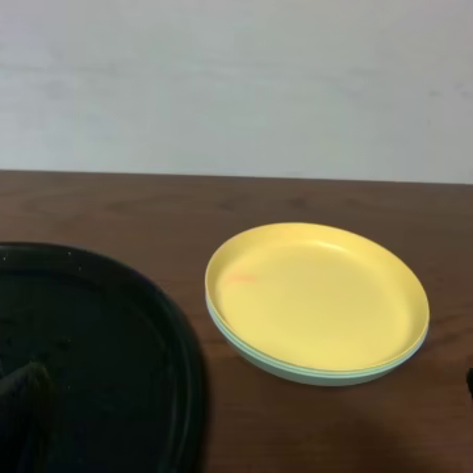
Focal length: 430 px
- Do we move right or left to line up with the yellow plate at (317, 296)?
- Right, that's it.
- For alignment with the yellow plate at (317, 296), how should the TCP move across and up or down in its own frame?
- Move 5.7 cm right and 13.5 cm down.
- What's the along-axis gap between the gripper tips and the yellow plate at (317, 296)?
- I'd say 24.9 cm.
